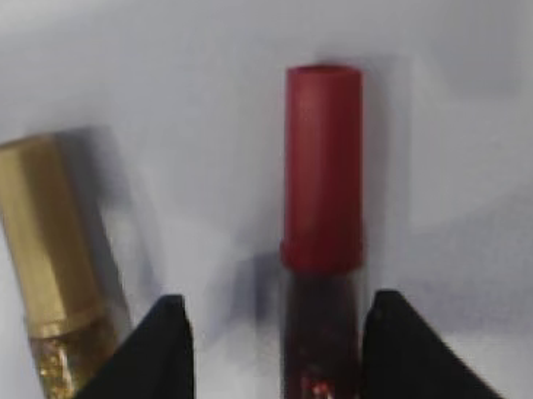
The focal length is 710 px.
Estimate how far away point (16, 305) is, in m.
0.133
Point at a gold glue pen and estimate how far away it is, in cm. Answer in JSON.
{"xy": [56, 264], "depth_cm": 11.8}
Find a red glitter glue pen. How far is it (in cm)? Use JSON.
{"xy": [321, 280], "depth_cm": 11.2}
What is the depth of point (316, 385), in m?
0.114
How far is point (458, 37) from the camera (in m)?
0.114
